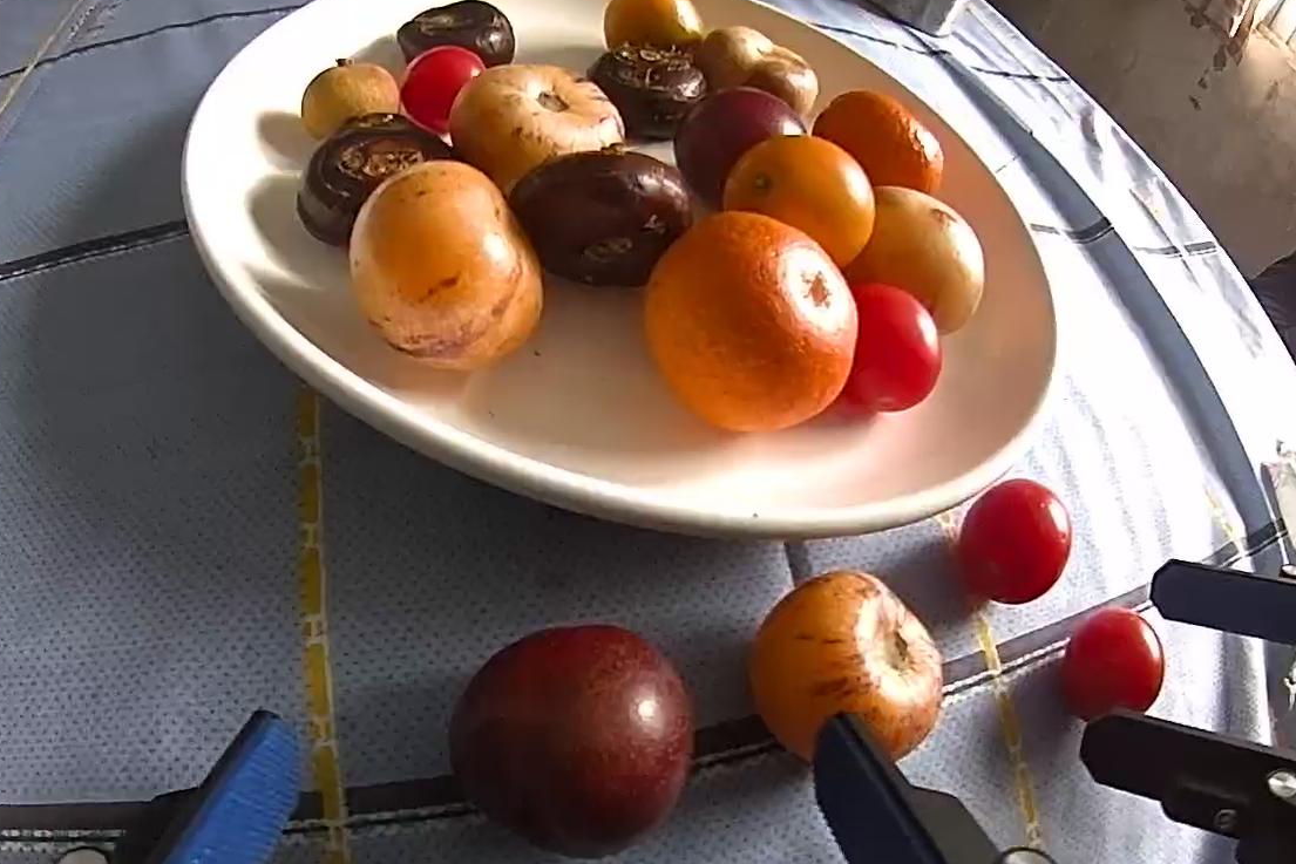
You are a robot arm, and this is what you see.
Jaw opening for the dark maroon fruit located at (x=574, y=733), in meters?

Approximately 0.038 m.

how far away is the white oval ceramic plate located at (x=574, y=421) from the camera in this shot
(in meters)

I'd estimate 0.156 m.

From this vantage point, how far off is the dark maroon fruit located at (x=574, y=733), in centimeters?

Maybe 10.4 cm.

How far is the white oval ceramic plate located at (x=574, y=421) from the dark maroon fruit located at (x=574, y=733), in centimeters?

7.5 cm

